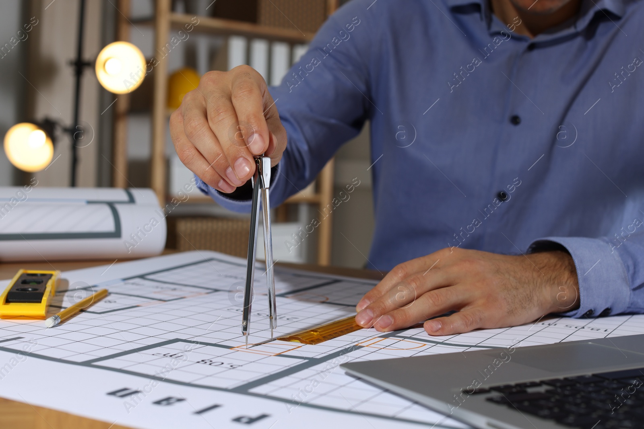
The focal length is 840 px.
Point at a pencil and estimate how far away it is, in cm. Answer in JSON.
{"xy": [75, 308], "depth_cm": 81.0}
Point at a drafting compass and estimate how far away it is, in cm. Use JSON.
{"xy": [248, 295], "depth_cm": 70.8}
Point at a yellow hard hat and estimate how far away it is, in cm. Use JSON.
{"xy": [181, 85], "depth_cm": 196.0}
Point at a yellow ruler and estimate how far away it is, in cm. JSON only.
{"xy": [325, 332], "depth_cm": 75.8}
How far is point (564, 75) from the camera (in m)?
1.160
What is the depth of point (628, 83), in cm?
115.2
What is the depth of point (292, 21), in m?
2.149
